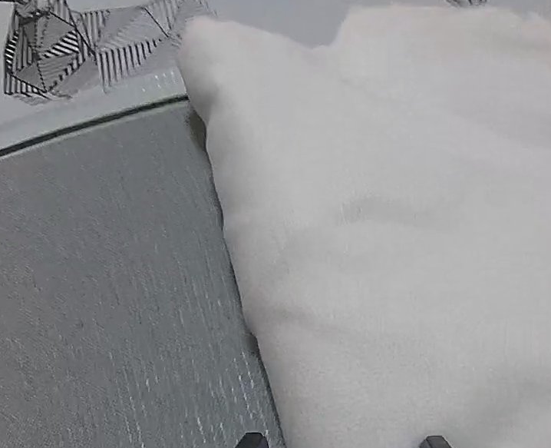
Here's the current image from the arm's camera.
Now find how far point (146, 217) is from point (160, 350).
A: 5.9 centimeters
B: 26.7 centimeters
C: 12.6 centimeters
A: 5.9 centimeters
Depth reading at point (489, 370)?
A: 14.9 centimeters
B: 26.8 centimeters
A: 14.9 centimeters
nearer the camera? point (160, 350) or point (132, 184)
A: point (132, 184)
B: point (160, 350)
B: point (160, 350)
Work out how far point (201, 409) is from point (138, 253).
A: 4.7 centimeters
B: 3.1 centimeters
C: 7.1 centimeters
C: 7.1 centimeters
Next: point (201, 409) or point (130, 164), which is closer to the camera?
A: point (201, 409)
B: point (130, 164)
A: point (201, 409)
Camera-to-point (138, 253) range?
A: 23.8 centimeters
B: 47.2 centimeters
A: 23.8 centimeters
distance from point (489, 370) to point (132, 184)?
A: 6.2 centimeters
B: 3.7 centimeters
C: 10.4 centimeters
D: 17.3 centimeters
D: 17.3 centimeters
